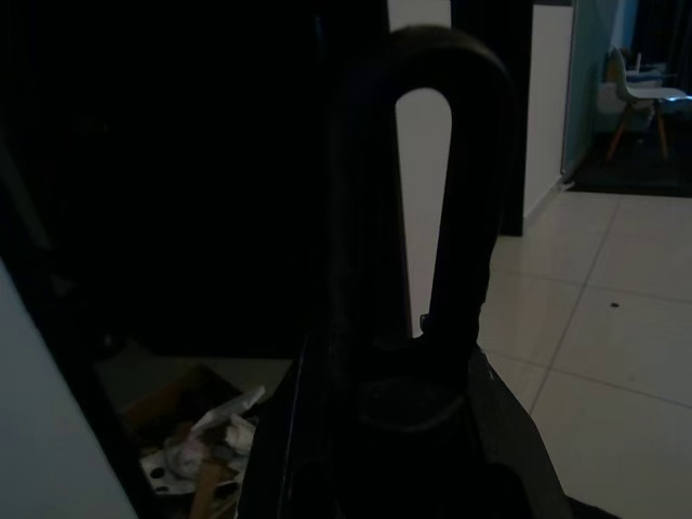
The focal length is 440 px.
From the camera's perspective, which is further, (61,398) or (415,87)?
(61,398)

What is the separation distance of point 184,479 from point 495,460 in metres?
0.937

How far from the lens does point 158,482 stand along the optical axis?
850 mm

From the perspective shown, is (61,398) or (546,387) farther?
(546,387)

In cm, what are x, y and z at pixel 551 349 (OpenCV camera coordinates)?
(60.5, 28.5, 126.0)

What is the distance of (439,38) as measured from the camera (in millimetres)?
60

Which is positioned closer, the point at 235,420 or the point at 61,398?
the point at 61,398

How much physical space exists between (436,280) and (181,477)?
944 mm

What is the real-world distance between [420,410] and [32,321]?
518mm

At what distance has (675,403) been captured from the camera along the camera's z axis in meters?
1.029

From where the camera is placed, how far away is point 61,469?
50.9 centimetres

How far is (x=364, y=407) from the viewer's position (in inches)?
2.72

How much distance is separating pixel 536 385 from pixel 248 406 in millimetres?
743

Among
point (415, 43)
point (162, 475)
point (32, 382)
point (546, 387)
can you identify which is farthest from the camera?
point (546, 387)

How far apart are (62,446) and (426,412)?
1.926 feet

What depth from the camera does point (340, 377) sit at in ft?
0.228

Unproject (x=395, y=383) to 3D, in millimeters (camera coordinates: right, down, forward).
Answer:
(9, 22, 73)

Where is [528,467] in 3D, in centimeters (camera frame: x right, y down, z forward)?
(2.7, 3.2, 6.3)

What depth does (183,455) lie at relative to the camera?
866 millimetres

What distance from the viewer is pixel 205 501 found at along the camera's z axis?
31.48 inches

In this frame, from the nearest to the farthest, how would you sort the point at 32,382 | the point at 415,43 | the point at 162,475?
the point at 415,43 < the point at 32,382 < the point at 162,475

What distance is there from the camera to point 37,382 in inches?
18.62
